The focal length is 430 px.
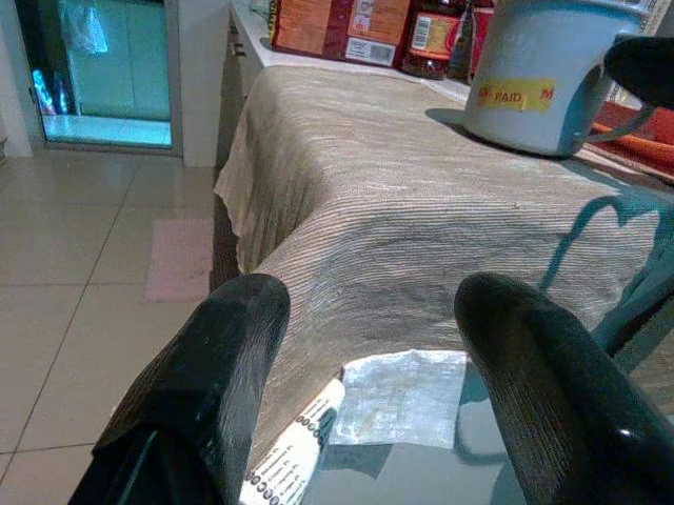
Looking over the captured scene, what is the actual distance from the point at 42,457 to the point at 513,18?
3.460ft

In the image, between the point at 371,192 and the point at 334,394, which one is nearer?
the point at 371,192

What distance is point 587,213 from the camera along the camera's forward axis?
207mm

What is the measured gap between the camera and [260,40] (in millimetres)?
641

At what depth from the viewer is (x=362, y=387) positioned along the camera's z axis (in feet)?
0.763

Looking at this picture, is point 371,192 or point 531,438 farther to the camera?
point 371,192

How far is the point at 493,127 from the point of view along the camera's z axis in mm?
268

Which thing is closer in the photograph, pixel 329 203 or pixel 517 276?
pixel 329 203

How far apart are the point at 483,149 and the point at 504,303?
0.696ft

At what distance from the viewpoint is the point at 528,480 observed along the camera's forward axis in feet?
0.236

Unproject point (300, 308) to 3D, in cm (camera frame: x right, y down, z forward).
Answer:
(-1.6, 2.2, 17.0)

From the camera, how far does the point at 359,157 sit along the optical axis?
0.216 m

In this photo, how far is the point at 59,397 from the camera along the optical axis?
0.952 m

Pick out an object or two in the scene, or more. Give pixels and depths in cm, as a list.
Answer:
- white label (405, 394): 24.3 cm

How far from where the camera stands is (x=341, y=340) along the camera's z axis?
205 millimetres

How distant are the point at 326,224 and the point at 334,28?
495 millimetres

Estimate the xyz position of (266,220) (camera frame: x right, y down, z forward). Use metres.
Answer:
(-0.048, -0.021, 0.280)

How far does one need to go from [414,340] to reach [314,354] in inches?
2.39
